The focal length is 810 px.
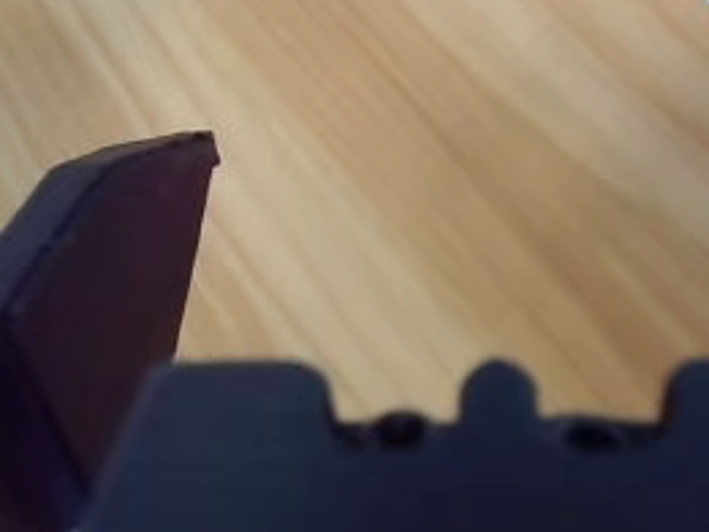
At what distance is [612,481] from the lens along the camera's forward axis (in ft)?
0.162

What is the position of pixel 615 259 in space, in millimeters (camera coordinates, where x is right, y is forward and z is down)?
(79, 240, -1)

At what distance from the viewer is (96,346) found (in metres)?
0.096

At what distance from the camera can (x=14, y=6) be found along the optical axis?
1.217 feet

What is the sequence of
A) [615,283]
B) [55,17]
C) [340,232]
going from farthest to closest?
[55,17]
[340,232]
[615,283]

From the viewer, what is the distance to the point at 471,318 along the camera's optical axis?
26.1 centimetres

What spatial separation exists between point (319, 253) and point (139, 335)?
183 mm

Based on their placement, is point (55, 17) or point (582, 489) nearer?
point (582, 489)

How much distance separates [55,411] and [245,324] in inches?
8.32

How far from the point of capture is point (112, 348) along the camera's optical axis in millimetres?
100

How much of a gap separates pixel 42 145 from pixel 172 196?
262mm

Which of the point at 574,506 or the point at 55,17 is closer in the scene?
the point at 574,506

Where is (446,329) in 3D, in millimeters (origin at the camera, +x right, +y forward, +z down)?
(30, 264, 21)

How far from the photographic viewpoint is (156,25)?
0.334 meters

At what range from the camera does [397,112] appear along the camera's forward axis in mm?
280

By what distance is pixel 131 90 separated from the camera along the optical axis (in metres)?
0.336

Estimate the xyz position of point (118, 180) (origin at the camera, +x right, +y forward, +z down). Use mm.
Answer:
(-28, 101, -10)

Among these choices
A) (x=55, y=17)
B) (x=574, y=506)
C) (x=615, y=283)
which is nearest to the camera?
(x=574, y=506)

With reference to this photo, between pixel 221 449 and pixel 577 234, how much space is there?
0.206 m

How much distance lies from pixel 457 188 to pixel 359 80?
5.7 centimetres

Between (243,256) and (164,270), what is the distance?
191 mm

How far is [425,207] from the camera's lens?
0.891 ft
